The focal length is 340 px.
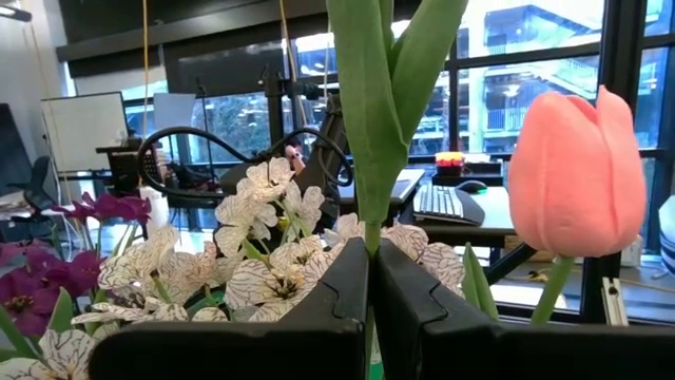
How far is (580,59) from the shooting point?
3142mm

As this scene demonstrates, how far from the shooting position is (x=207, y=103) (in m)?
4.27

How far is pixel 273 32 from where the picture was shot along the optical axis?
151.32 inches

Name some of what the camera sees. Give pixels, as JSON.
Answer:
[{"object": "green stem", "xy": [369, 226]}]

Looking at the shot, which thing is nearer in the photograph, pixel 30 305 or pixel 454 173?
pixel 30 305

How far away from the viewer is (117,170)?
2.55 meters

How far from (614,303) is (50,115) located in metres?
5.80

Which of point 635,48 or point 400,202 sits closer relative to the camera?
point 635,48

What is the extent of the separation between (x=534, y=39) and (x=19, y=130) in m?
6.13

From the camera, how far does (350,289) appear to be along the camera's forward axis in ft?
0.23

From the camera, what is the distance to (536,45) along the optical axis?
3234mm

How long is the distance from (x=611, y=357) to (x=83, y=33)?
6289 millimetres

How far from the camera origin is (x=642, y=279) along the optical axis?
2.70m

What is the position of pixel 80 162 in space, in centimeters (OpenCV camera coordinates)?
(-331.8, -39.7, 431.1)

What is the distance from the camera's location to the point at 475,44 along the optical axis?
11.115 ft

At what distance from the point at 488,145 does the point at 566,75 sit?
92.6 cm

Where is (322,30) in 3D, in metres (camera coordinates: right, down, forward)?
(-0.199, -1.750, 3.652)

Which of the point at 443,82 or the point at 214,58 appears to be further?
the point at 214,58
